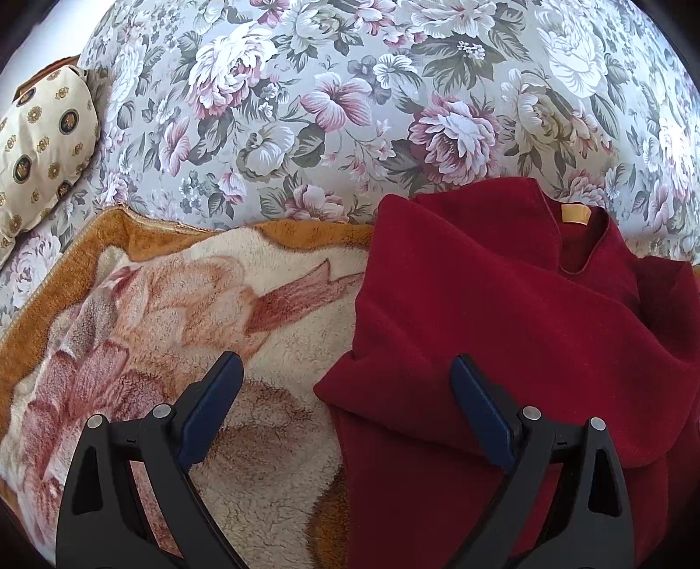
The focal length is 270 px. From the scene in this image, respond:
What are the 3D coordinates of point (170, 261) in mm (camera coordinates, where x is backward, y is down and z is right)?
(-216, -24, -167)

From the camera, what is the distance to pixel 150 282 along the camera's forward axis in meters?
0.21

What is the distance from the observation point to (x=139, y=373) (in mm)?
141

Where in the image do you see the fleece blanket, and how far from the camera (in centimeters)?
(145, 307), 19.5 centimeters

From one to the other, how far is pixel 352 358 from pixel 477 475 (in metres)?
0.09

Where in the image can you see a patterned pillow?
[48, 145]

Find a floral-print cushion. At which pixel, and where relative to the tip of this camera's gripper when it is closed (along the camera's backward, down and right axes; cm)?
(350, 96), offset (-6.9, -20.5, 0.4)

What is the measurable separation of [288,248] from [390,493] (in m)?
0.20

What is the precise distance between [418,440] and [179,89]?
41.0cm

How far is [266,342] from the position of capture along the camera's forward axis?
165 mm

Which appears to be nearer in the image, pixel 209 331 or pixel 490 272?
pixel 490 272

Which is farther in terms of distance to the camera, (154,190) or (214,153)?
(154,190)

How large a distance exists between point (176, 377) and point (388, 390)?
134 mm

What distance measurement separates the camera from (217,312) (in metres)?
0.18

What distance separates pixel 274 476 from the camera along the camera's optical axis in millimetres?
106

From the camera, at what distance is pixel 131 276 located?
0.20 m

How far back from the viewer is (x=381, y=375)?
12.0 cm

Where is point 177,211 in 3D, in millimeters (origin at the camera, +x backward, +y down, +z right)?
(-289, -98, -219)

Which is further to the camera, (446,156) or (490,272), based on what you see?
(446,156)

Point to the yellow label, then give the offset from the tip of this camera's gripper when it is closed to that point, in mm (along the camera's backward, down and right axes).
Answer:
[574, 215], offset (-47, -101, 211)

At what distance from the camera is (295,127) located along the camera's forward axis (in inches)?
8.62
